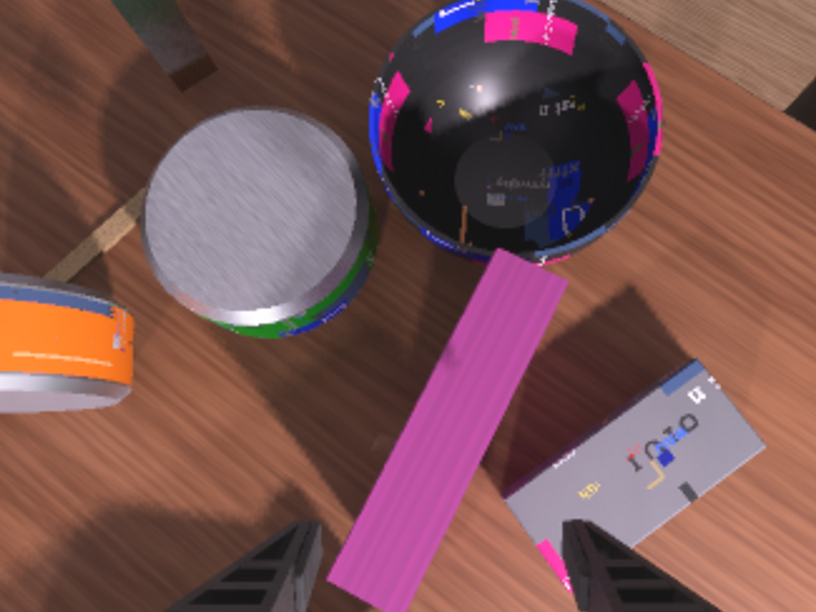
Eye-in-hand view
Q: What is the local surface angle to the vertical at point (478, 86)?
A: approximately 40°
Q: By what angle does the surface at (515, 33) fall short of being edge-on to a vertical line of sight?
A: approximately 18°
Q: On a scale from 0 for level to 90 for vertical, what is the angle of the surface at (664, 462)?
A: approximately 0°
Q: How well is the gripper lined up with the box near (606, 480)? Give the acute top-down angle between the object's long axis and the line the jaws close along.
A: approximately 35°
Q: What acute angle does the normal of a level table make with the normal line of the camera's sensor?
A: approximately 14°
